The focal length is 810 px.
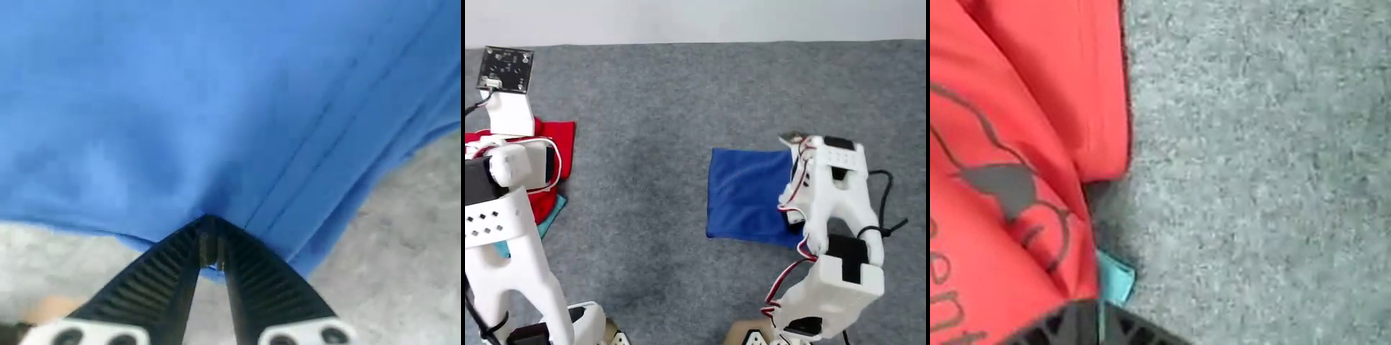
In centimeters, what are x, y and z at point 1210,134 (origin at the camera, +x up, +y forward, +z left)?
(1.4, 29.4, -1.8)

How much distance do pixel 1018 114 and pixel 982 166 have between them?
0.025 m

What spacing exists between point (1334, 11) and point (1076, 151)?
107 millimetres

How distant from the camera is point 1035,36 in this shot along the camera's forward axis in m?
0.296

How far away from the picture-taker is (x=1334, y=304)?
0.285 meters

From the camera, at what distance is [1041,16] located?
297mm

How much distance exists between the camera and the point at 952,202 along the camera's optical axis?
0.787 feet

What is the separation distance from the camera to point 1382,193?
0.947 ft

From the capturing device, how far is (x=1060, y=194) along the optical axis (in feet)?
0.882

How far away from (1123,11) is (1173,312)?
11.2cm

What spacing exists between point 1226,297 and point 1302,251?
0.104ft

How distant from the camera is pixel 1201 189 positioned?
291 mm

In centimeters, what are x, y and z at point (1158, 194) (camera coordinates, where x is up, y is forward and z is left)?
(-0.8, 29.1, 0.1)

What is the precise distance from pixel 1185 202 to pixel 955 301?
93 millimetres

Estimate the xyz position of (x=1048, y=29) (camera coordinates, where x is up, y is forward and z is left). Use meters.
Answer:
(0.053, 0.296, 0.041)

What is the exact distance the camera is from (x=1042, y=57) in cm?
29.4

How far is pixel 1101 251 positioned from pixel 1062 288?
34 mm

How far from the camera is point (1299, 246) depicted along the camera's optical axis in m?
0.288
